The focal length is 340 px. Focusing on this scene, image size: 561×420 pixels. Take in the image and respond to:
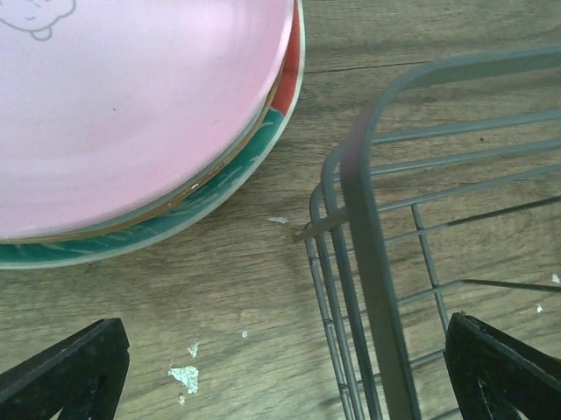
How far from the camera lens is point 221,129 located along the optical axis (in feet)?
0.415

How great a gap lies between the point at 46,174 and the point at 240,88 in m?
0.080

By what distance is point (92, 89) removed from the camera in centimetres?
13.6

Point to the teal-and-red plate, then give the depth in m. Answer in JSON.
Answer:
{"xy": [255, 157], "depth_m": 0.148}

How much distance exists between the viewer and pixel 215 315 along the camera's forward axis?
16.5 cm

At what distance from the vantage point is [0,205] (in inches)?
4.54

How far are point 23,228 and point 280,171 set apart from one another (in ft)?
0.366

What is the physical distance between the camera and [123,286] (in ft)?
0.515

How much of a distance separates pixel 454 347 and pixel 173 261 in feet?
0.402

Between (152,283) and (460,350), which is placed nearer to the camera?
(460,350)

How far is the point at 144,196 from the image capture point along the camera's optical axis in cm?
11.5

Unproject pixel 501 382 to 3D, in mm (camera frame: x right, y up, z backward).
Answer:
(46, -36, -71)

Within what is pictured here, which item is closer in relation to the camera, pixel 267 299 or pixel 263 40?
pixel 263 40

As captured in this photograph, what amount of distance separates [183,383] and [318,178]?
0.120 m

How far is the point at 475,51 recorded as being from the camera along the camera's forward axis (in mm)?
216

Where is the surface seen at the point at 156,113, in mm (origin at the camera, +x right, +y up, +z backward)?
(-52, 41, -139)

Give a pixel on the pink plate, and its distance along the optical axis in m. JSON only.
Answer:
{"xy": [132, 105], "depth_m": 0.138}

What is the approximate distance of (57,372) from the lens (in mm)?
67
